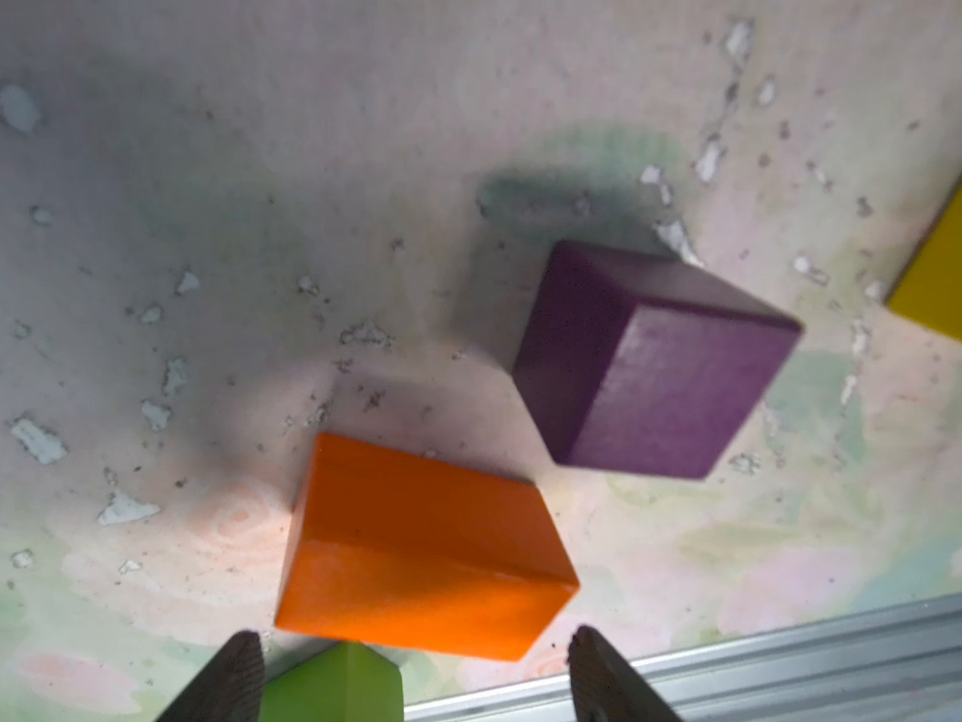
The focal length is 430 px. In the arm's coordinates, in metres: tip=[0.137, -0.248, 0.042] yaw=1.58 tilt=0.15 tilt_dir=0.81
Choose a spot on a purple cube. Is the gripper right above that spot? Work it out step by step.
Purple cube: at (652, 363)
Spot straight below the gripper: (418, 623)
Offset right in the image ≈ 0.035 m
Offset up in the image ≈ 0.062 m
Image right, in the arm's axes = (cos(yaw), sin(yaw)) = (cos(1.58), sin(1.58)) = (-0.009, 1.000)
Image up, in the arm's axes = (-sin(yaw), cos(yaw)) = (-1.000, -0.009)
Move = offset right × image right + offset up × image up = 0.035 × (-0.009, 1.000) + 0.062 × (-1.000, -0.009) = (-0.062, 0.034) m
Goal = tip + move = (0.137, -0.248) + (-0.062, 0.034) = (0.075, -0.214) m
Distance to move = √((-0.062)² + 0.034²) = 0.071 m
Lined up (within 0.02 m)? 0.071 ≥ 0.02, so no
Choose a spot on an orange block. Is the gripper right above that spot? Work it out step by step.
Orange block: at (425, 550)
Spot straight below the gripper: (418, 623)
Offset right in the image ≈ 0.001 m
Offset up in the image ≈ 0.023 m
Image right, in the arm's axes = (cos(yaw), sin(yaw)) = (cos(1.58), sin(1.58)) = (-0.009, 1.000)
Image up, in the arm's axes = (-sin(yaw), cos(yaw)) = (-1.000, -0.009)
Move = offset right × image right + offset up × image up = 0.001 × (-0.009, 1.000) + 0.023 × (-1.000, -0.009) = (-0.023, 0.001) m
Goal = tip + move = (0.137, -0.248) + (-0.023, 0.001) = (0.114, -0.247) m
Distance to move = √((-0.023)² + 0.001²) = 0.023 m
Lined up (within 0.02 m)? 0.023 ≥ 0.02, so no
